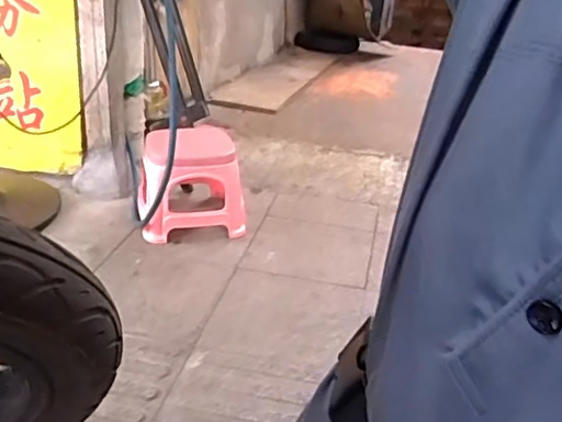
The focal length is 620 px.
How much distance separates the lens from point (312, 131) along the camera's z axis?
7.202 ft

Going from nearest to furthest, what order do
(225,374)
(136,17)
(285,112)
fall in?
(225,374)
(136,17)
(285,112)

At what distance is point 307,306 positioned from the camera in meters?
1.300

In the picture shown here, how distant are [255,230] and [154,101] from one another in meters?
0.619

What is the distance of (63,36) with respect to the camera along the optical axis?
170.9 centimetres

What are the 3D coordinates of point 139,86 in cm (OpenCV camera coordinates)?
(-41.3, -36.5, 182.4)

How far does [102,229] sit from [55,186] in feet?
0.964

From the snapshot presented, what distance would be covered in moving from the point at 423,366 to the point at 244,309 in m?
1.048

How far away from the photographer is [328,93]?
8.703 ft

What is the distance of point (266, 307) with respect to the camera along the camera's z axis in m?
1.289

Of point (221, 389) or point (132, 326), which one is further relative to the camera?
point (132, 326)

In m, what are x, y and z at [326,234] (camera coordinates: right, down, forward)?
(0.117, 0.061, 1.601)

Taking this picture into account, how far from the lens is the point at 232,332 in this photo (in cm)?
120.3

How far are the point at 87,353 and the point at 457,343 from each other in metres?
0.362

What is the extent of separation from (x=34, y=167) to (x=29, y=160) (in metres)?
0.023

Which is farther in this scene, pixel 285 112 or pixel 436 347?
pixel 285 112

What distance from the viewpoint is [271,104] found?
2.415 m

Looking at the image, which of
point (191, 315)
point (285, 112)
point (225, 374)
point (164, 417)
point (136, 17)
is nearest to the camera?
point (164, 417)

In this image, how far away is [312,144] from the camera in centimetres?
207.5

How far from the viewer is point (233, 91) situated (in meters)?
2.500

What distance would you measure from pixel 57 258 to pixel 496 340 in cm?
35.5

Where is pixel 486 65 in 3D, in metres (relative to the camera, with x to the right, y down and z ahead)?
(0.082, -0.058, 0.249)

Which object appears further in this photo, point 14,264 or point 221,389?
point 221,389
